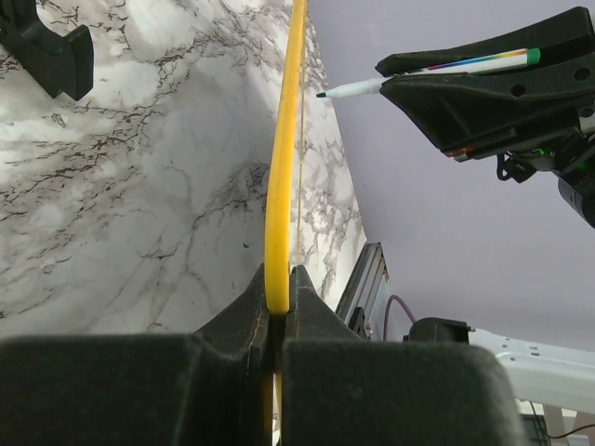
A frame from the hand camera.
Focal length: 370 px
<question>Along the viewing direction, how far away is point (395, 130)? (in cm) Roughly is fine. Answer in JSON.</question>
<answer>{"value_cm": 64}</answer>
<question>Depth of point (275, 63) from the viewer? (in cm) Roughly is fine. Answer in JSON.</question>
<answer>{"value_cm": 41}</answer>
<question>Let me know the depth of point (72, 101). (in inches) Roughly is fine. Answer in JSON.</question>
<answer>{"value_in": 7}</answer>
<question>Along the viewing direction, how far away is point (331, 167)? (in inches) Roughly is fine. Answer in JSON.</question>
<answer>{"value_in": 22}</answer>
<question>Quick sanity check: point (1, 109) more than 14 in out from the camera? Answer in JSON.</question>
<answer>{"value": false}</answer>
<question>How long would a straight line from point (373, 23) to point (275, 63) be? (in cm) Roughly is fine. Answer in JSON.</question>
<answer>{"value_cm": 26}</answer>
